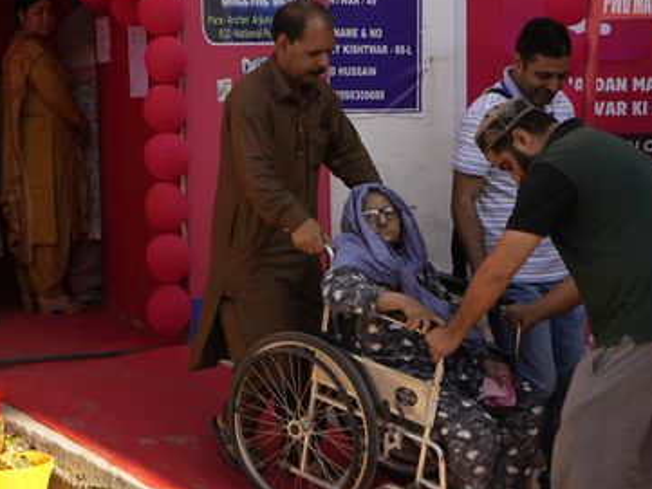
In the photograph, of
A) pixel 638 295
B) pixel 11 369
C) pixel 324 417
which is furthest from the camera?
pixel 11 369

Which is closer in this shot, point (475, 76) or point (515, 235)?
point (515, 235)

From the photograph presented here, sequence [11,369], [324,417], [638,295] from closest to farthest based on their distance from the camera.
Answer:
[638,295] < [324,417] < [11,369]

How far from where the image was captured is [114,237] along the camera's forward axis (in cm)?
727

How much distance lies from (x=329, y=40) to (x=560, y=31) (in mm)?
916

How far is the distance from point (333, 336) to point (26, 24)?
11.3ft

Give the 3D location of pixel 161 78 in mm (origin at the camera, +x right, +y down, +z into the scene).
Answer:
(-761, -769, 6042)

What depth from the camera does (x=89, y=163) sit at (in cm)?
749

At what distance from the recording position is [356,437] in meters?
4.06

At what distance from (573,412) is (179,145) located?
9.24 feet

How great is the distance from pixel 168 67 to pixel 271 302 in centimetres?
167

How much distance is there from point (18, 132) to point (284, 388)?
130 inches

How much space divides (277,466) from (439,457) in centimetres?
84

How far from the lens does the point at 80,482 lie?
4.99 meters

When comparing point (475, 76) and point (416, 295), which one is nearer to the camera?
point (416, 295)

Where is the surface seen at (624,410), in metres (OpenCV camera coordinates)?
(0.83, 0.46, 3.72)

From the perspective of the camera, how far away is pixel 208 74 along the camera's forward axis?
20.6ft

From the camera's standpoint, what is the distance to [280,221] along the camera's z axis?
4526 millimetres

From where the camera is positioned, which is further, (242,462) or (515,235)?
(242,462)

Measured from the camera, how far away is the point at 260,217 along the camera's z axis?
15.6 ft

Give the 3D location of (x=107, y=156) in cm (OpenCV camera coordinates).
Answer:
(-122, -49, 731)

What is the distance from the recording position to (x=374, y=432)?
4012mm

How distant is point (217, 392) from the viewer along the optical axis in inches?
227
